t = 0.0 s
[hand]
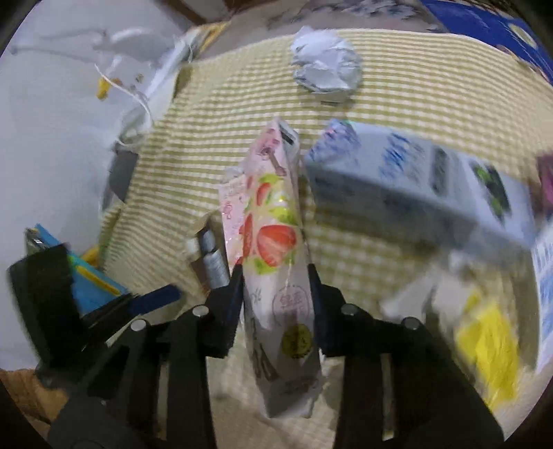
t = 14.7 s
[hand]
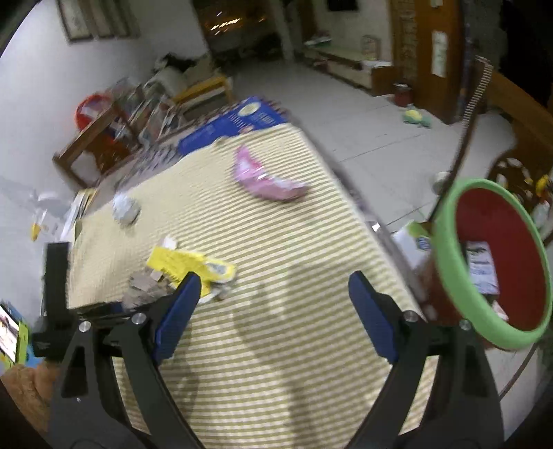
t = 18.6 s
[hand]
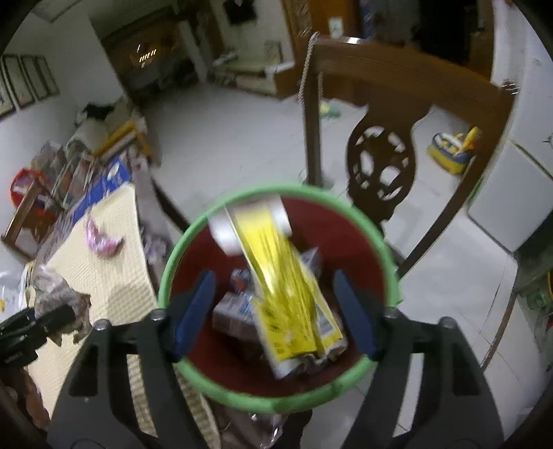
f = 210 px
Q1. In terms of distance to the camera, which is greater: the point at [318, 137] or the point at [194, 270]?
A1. The point at [318, 137] is farther.

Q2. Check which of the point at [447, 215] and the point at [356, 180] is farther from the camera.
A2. The point at [356, 180].

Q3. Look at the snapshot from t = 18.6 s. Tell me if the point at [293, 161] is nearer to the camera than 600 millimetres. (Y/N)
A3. N

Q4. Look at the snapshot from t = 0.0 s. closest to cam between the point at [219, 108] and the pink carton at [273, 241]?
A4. Should be the pink carton at [273, 241].

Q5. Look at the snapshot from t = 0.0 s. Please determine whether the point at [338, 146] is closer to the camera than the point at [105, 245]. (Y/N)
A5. Y

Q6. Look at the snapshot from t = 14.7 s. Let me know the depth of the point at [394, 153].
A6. It's roughly 1357 millimetres from the lens.

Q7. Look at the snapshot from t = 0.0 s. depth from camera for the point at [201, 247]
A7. About 157 millimetres from the camera.

